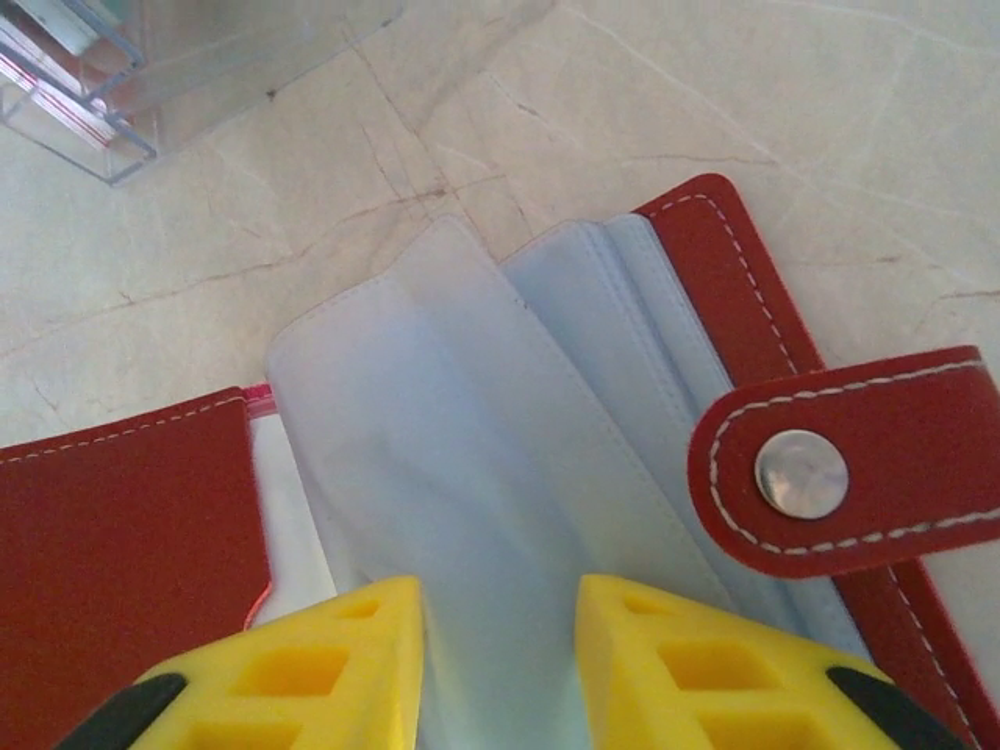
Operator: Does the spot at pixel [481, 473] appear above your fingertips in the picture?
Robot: yes
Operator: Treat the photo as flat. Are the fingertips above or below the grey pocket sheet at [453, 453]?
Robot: below
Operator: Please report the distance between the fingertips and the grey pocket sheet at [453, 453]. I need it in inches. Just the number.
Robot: 1.0
